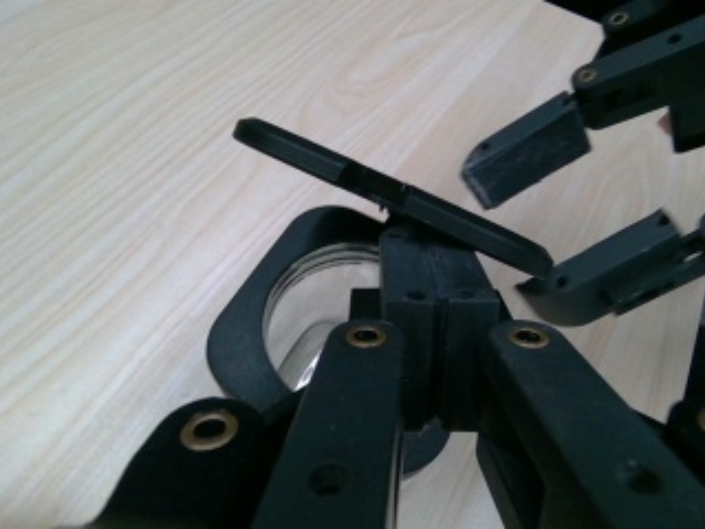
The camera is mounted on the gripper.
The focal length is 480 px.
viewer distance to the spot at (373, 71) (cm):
34.6
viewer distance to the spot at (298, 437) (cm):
5.5
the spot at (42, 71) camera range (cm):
32.1
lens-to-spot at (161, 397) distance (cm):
21.1
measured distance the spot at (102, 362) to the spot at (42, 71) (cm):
21.6
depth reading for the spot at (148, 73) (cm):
32.7
